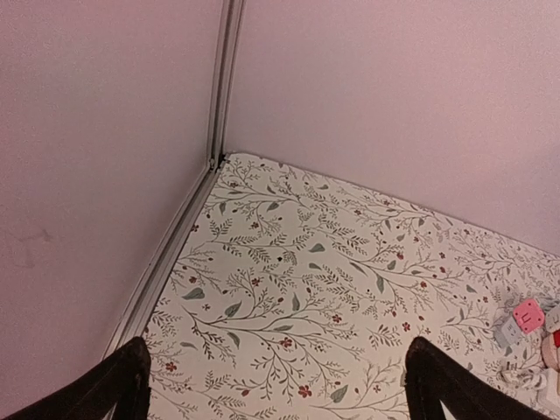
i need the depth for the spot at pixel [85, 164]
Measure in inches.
9

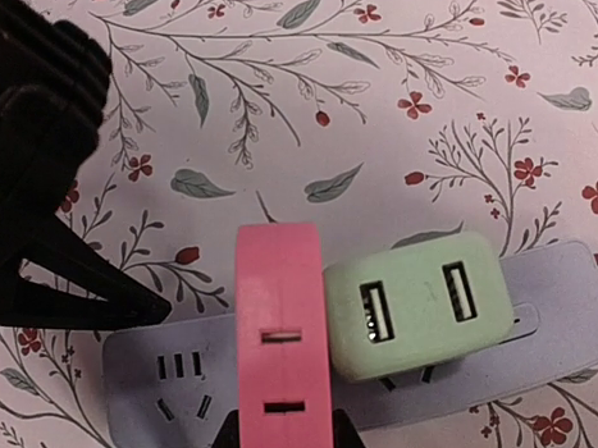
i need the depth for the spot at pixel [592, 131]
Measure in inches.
7

